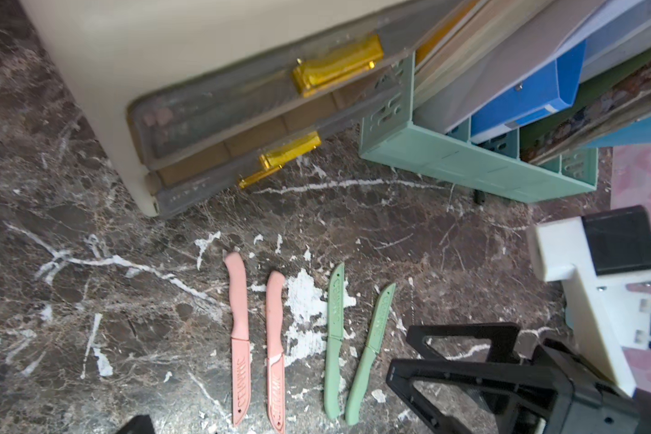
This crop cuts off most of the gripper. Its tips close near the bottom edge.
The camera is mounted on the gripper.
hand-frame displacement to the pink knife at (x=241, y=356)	left 5.5 cm / down 14.3 cm / forward 18.3 cm
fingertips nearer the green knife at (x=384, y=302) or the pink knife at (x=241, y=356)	the pink knife
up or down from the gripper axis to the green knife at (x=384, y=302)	down
